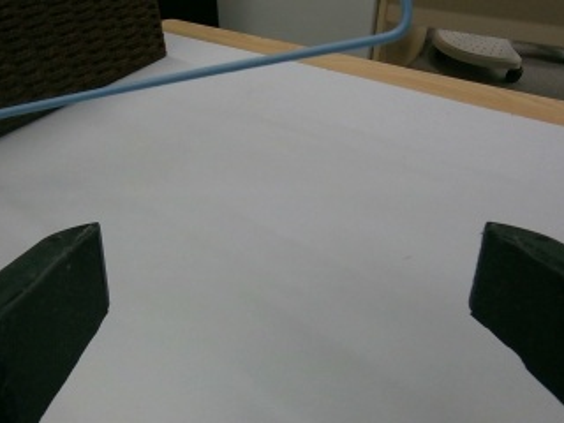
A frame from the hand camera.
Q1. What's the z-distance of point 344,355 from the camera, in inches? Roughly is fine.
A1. 8 in

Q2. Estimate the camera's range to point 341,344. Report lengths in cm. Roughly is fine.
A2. 21 cm

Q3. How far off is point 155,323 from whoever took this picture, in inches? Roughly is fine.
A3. 9 in

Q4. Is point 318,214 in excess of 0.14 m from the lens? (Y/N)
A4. Y

